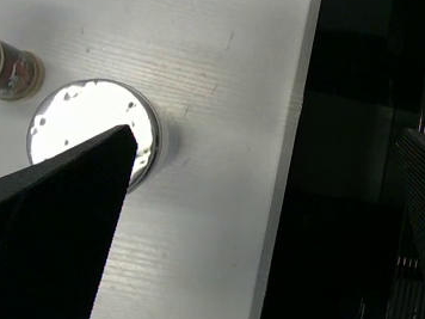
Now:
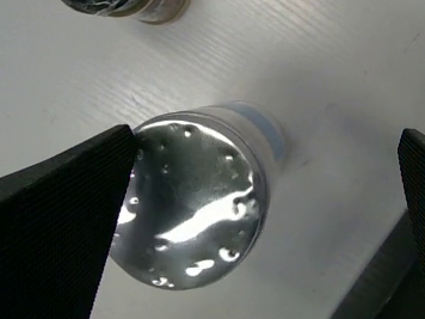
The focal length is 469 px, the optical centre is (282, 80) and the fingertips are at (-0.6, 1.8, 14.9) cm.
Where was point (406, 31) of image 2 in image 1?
[222, 33]
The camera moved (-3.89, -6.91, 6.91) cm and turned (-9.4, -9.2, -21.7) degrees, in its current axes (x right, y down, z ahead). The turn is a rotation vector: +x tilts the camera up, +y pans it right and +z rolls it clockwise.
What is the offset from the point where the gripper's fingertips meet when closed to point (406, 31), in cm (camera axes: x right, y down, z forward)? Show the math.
Match in image 1: (222, 33)
Lens distortion: small
With the camera's turn undone = (222, 33) rotated by (9.4, 9.2, 21.7) degrees = (332, -50)
Disparity in y = -50 - 31 = -81 px
Pixels from centre = -50 - 80 = -130 px
Depth = (focal length · move down - pixels from centre · move ahead) / disparity = (469 · (-6.91) - (-130) · 6.91) / (-81) = (-3240.79 - (-898.3)) / (-81) = -2342.49 / (-81) = 28.9 cm
Right of the camera = (x - centre x) · depth / focal length = (406 - 282) · 28.9 / 469 = 7.6 cm
Down from the camera = (y - centre y) · depth / focal length = (31 - 80) · 28.9 / 469 = -3.0 cm
From the fingertips = (right, down, depth) - fingertips = (7.6, -3.0, 28.9) - (-0.6, 1.8, 14.9) = (8.2, -4.8, 14.0) cm
Between the fingers? no
